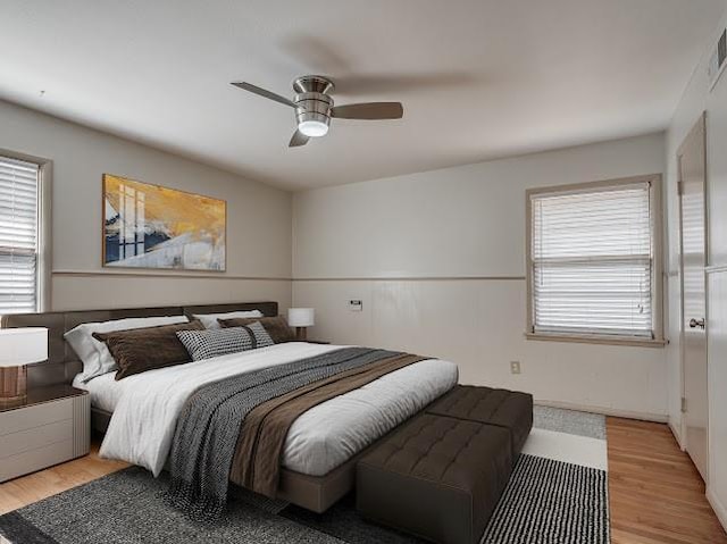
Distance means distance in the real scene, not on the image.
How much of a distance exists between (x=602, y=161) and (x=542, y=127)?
89 centimetres

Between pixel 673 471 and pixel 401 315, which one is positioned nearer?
pixel 673 471

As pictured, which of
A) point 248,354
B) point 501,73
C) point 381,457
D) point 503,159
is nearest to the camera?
point 381,457

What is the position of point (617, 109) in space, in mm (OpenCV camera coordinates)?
(1983, -1269, 3219)

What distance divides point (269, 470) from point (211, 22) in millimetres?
2300

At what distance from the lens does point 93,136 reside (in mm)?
3580

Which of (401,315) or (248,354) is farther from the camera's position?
(401,315)

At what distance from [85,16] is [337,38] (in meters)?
1.27

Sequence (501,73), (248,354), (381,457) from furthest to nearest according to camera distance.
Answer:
1. (248,354)
2. (501,73)
3. (381,457)

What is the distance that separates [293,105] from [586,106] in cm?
222

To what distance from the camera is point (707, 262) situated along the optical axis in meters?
2.41

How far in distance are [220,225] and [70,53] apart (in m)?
2.43

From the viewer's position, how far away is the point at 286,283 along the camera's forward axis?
5.83m

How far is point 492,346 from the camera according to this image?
14.7ft

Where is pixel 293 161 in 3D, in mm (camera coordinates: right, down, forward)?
(-765, -1206, 4512)

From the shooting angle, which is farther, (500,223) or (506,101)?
(500,223)

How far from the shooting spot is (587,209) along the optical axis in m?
4.09

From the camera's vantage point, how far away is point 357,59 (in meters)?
2.48

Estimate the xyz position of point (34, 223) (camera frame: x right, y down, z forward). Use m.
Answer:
(-2.56, -0.38, 3.21)

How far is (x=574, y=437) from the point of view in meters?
3.35

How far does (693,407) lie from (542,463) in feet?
3.53

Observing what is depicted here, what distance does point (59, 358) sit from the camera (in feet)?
10.6

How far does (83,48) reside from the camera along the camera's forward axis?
2352 millimetres
